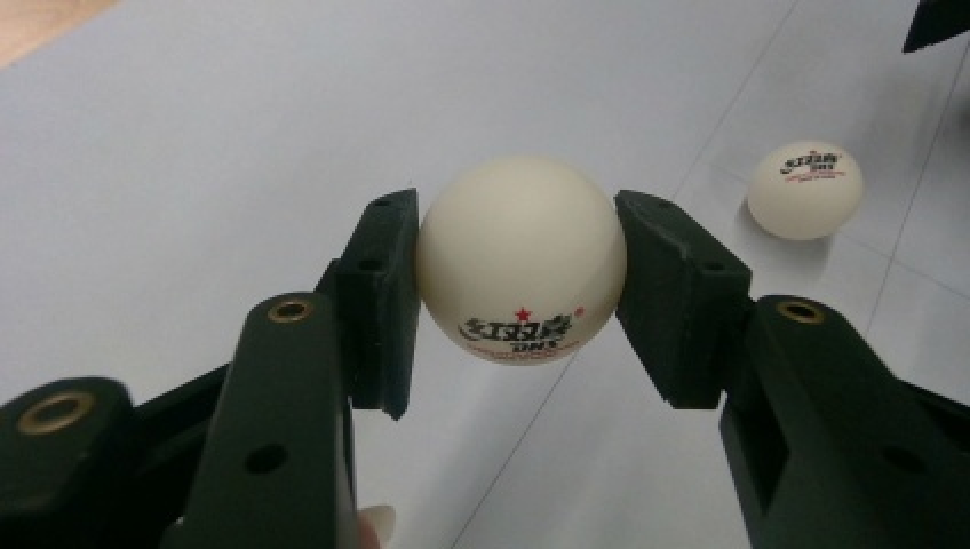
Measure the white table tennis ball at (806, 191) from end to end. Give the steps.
Actual span ≈ 3.7 cm
Edge pixels: (806, 142), (806, 239)
Span in pixels = 239 - 142 = 97 px
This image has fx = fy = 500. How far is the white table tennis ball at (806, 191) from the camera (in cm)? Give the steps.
Distance = focal length · actual span / span in pixels = 500 · 3.7 / 97 = 19.1 cm
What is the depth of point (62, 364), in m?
0.171
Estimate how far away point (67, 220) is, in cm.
19.8
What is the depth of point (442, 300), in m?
0.097
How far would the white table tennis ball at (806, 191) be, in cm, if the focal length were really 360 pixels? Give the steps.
Distance = focal length · actual span / span in pixels = 360 · 3.7 / 97 = 13.7 cm
